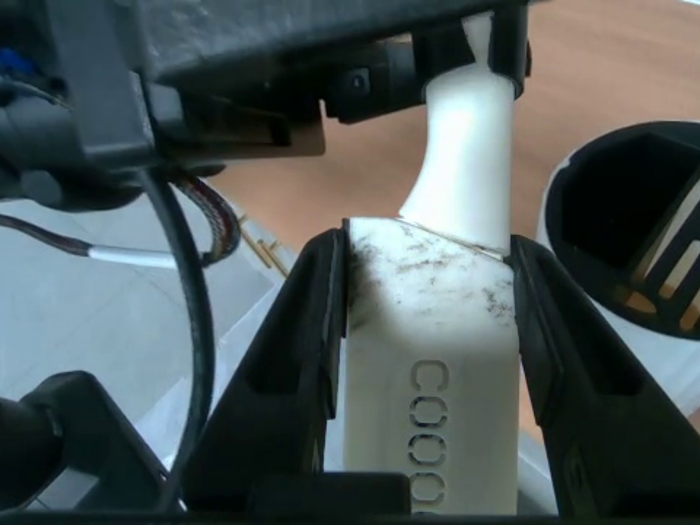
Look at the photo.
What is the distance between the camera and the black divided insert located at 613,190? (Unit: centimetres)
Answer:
27.7
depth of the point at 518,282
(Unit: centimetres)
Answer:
11.5
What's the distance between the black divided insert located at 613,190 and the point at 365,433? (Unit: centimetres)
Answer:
23.8
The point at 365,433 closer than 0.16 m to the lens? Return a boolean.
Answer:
True
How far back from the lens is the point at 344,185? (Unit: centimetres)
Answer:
60.7
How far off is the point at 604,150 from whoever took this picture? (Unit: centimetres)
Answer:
27.8
